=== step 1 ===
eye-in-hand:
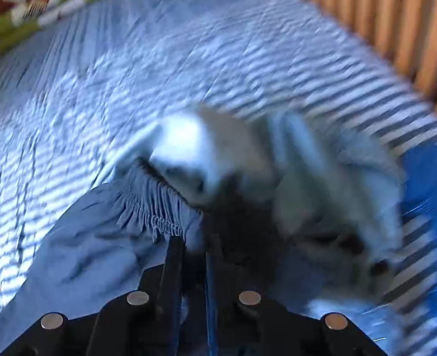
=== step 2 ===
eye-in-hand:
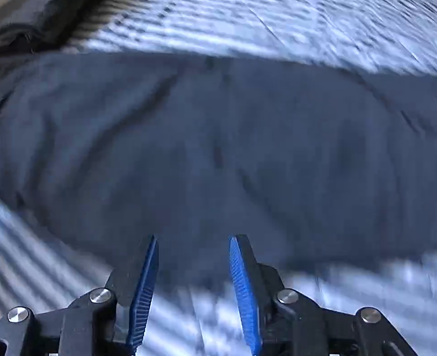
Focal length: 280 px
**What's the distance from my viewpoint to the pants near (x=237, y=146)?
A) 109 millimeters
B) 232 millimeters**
B

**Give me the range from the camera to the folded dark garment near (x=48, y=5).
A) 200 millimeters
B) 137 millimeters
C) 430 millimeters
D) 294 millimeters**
D

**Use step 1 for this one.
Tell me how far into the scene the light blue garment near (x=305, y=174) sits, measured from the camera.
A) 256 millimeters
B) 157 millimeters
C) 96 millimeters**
A

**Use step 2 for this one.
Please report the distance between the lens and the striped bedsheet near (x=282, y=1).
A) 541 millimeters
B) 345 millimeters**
B

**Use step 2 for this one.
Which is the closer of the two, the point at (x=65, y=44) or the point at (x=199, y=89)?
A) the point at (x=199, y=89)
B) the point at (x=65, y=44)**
A

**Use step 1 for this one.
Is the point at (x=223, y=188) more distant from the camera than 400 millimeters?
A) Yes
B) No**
B

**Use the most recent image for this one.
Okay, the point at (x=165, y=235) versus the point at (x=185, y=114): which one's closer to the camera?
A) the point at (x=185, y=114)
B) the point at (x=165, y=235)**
B

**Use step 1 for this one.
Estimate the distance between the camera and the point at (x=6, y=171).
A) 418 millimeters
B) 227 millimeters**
A

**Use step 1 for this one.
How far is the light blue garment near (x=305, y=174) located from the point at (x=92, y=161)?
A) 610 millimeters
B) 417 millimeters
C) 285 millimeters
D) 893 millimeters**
C

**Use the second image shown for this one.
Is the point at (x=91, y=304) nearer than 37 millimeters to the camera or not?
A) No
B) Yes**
A

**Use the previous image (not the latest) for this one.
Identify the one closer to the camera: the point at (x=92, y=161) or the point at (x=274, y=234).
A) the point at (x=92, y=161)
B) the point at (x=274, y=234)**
B

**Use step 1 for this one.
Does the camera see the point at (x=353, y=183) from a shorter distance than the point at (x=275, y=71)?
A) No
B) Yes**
B

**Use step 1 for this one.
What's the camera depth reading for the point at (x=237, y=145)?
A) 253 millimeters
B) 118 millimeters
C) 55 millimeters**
A

